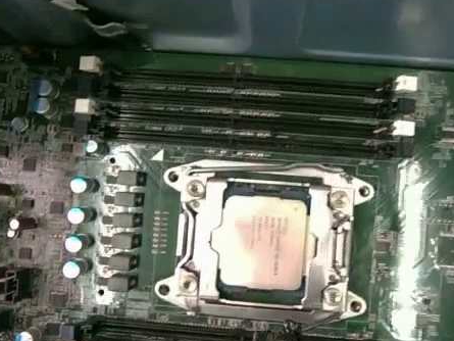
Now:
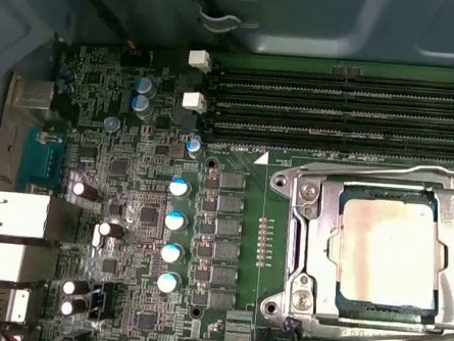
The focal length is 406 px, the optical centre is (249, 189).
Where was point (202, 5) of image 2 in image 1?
[83, 15]
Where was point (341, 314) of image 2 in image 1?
[221, 296]
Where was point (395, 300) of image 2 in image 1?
[268, 285]
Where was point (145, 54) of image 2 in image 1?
[46, 55]
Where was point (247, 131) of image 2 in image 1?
[142, 130]
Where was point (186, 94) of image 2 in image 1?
[78, 100]
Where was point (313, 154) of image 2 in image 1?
[205, 151]
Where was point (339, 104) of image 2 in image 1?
[228, 103]
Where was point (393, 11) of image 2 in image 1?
[262, 21]
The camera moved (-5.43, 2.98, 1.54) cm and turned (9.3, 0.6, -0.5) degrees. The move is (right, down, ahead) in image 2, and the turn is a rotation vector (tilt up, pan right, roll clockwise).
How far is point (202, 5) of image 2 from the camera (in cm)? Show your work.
Same point in image 1: (83, 15)
Lens distortion: small
Corrected for the turn = (83, 15) rotated by (-9.3, -0.6, 0.5) degrees = (88, 87)
Disparity in x = 88 - 202 = -114 px
Pixels from centre = 88 - 249 = -161 px
Depth = (focal length × move right - pixels from centre × move ahead) / disparity = (406 × (-5.43) - (-161) × 1.54) / (-114) = (-2204.58 - (-247.94)) / (-114) = -1956.64 / (-114) = 17.2 cm
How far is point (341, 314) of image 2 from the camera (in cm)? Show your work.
Same point in image 1: (221, 296)
Lens distortion: small
Corrected for the turn = (221, 296) rotated by (-9.3, -0.6, 0.5) degrees = (214, 370)
Disparity in x = 214 - 341 = -127 px
Pixels from centre = 214 - 249 = -35 px
Depth = (focal length × move right - pixels from centre × move ahead) / disparity = (406 × (-5.43) - (-35) × 1.54) / (-127) = (-2204.58 - (-53.9)) / (-127) = -2150.68 / (-127) = 16.9 cm
